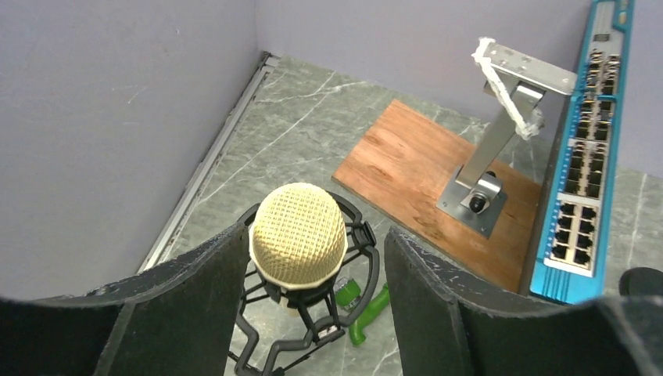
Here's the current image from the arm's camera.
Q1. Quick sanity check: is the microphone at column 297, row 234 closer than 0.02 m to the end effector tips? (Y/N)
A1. Y

